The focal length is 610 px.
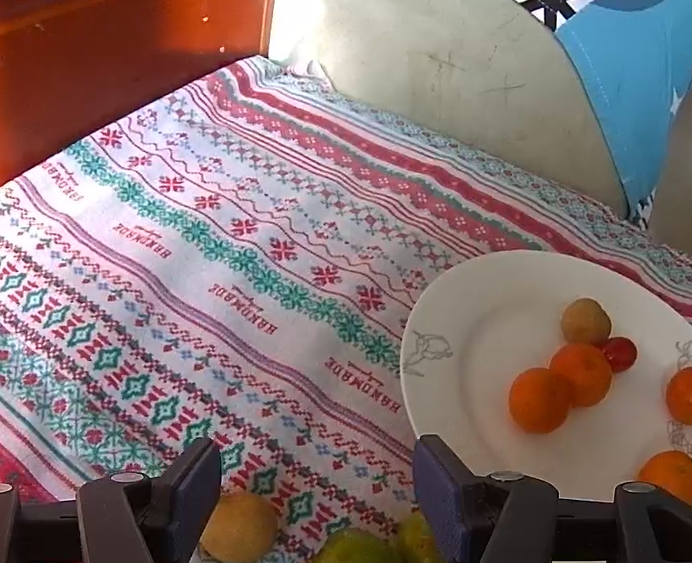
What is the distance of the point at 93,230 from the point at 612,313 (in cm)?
29.4

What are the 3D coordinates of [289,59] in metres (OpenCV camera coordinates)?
(-0.046, -0.188, 0.487)

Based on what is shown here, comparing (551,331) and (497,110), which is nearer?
(551,331)

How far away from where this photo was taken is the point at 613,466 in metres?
0.26

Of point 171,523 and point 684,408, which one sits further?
point 684,408

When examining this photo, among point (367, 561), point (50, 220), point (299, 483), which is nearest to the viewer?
point (367, 561)

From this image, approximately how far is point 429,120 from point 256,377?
0.889 ft

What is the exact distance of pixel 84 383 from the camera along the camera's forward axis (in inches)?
9.32

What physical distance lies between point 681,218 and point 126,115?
3.905 feet

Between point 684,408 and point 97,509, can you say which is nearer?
point 97,509

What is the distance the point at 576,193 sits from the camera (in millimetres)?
408

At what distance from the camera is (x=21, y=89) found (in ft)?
0.94

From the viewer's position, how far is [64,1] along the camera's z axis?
28.0cm

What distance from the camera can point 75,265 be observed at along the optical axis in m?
0.28

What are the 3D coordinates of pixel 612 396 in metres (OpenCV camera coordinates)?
(0.138, 0.058, 0.287)

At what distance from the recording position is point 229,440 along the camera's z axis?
23.8cm

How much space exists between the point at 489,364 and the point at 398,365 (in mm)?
45

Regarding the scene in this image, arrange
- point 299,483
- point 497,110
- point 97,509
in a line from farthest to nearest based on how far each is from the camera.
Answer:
point 497,110 → point 299,483 → point 97,509

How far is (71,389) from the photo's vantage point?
23.3cm

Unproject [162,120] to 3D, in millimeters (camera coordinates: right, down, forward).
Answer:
(-122, -109, 383)

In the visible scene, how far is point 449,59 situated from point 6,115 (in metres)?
0.30

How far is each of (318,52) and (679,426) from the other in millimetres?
380

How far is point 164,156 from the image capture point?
358 mm
